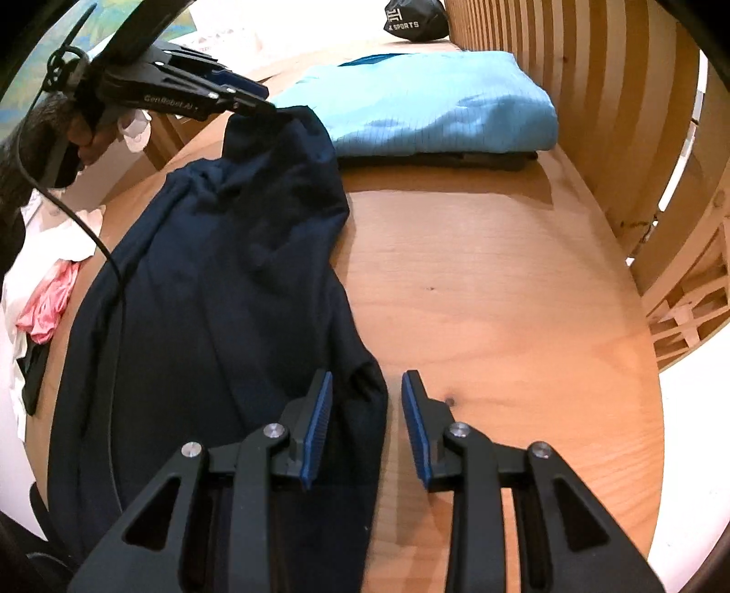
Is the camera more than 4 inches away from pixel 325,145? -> Yes
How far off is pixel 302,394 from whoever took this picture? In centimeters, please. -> 13.2 centimeters
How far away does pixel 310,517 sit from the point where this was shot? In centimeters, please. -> 9.9 centimeters
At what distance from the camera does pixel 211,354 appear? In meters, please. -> 0.158 meters
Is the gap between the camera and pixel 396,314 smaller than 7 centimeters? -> No
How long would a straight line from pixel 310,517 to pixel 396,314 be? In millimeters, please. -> 112 millimeters
